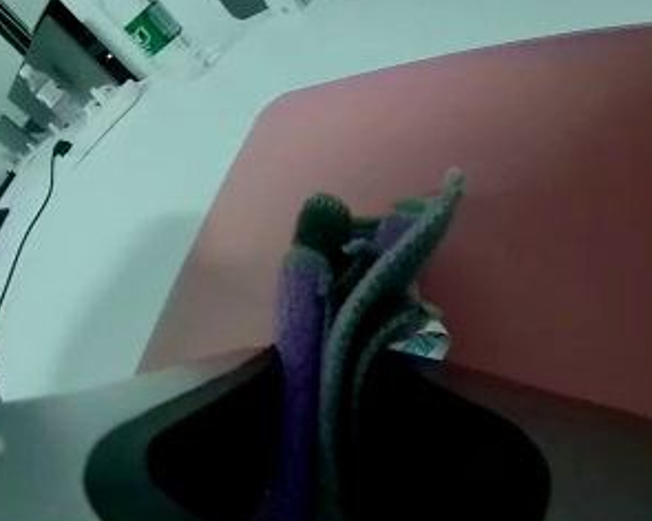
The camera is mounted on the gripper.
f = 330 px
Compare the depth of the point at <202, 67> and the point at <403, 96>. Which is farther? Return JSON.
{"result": "point at <202, 67>"}

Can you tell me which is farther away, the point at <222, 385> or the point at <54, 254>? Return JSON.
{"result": "point at <54, 254>"}

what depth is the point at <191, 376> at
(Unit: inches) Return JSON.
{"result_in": 3.2}

